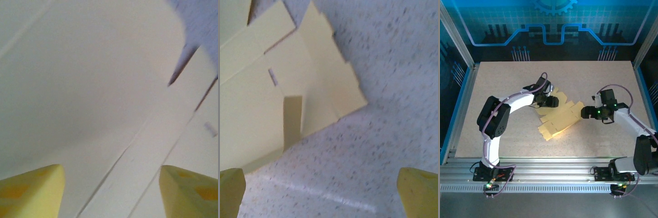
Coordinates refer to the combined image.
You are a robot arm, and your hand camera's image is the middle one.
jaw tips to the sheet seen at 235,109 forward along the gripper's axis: 11.9 cm.
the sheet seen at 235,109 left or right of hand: Left.
